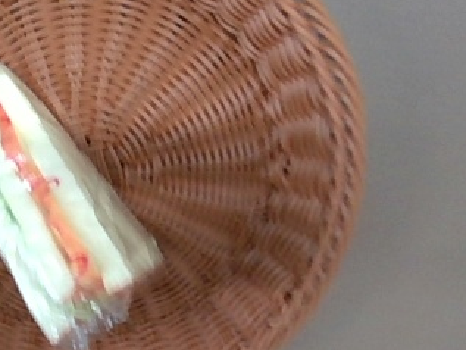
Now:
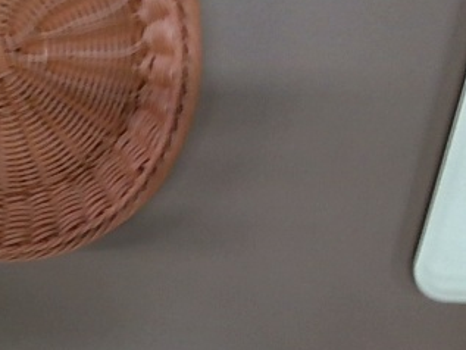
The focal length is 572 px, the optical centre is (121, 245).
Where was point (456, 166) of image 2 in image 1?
out of view
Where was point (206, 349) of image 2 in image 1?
out of view
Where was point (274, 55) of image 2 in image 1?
[423, 145]
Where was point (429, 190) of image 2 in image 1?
out of view
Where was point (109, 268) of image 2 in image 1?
out of view
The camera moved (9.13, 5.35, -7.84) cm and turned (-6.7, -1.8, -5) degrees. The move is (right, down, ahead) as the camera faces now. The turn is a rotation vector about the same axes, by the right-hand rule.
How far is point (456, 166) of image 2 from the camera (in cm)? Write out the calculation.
In image 1: out of view, so can't triangulate
Depth ≈ 43.4 cm
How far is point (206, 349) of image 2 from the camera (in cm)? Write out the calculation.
In image 1: out of view, so can't triangulate
Depth ≈ 52.6 cm
